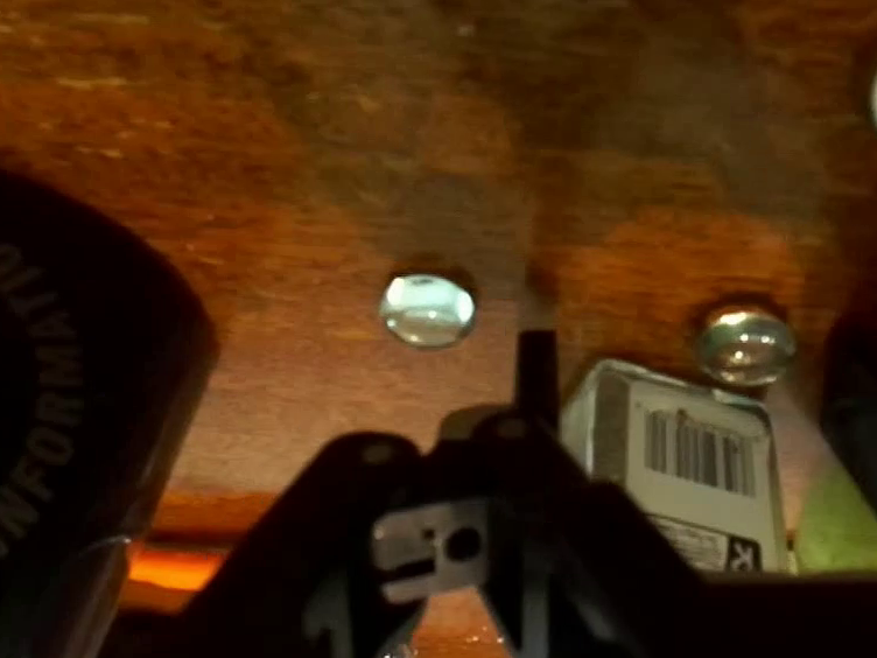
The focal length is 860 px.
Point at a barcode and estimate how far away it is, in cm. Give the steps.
Pixel: (693, 450)
Endpoints: (646, 435), (752, 464)
Size in the image = √((752 - 646)² + (464 - 435)²) = 110 px
True size ≈ 2.1 cm
Distance from the camera = focal length × true size / size in the image = 860 × 2.1 / 110 = 16.4 cm
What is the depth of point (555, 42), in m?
0.122
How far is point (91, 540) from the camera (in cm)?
14.0
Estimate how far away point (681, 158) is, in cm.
13.5
